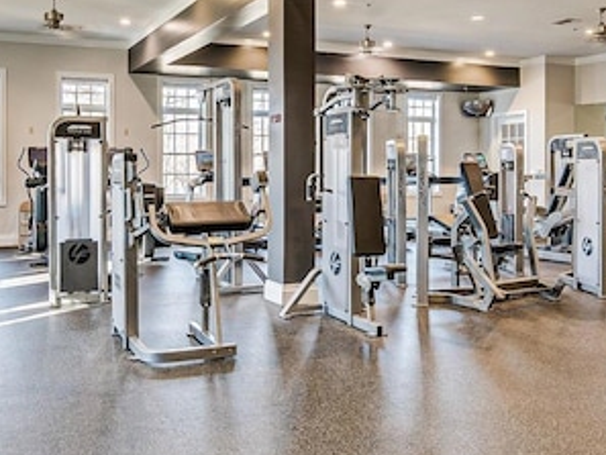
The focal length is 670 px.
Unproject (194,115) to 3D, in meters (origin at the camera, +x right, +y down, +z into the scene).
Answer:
(-1.87, -1.95, 11.33)

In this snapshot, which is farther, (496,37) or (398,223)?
(496,37)

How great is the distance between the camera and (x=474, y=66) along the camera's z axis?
1223cm

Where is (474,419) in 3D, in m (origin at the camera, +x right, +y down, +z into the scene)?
(0.78, 0.87, 3.19)

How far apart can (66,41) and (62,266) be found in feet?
18.7

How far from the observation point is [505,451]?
112 inches

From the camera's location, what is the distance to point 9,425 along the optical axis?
3.07 meters

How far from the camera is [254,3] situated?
6154 millimetres

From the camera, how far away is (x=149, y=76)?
10723mm

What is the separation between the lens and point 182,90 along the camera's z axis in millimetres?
11309

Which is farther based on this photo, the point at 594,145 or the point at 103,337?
the point at 594,145

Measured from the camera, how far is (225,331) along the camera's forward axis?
4.82 meters

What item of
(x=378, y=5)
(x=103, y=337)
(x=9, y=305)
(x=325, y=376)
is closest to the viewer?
(x=325, y=376)

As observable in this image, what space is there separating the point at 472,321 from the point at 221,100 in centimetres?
335

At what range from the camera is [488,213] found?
19.5ft

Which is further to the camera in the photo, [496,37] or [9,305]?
[496,37]

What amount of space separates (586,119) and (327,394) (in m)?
10.5

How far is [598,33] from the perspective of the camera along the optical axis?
771 cm

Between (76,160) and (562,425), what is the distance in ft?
14.8

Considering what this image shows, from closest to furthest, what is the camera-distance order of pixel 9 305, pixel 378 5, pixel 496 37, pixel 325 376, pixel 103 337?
pixel 325 376
pixel 103 337
pixel 9 305
pixel 378 5
pixel 496 37

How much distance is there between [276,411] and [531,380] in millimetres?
1457

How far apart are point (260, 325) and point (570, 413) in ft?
7.56

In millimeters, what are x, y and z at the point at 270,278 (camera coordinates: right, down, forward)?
(-290, 428, 5860)
